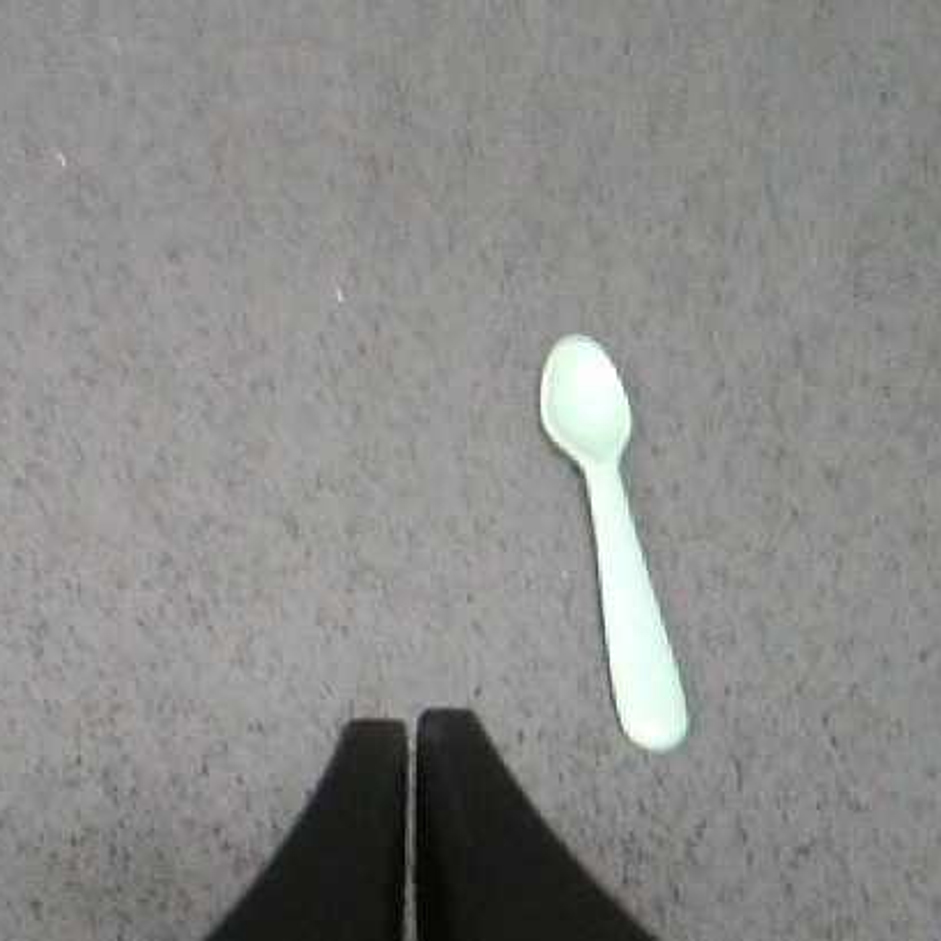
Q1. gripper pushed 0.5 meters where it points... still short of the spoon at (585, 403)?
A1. No

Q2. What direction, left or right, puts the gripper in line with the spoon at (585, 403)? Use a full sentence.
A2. In the photo, the spoon at (585, 403) is found to the right of the gripper.

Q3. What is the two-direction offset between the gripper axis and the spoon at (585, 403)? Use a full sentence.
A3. The sideways and vertical offset from the gripper's axis to the spoon at (585, 403) is 0.071 meters right and 0.047 meters down.

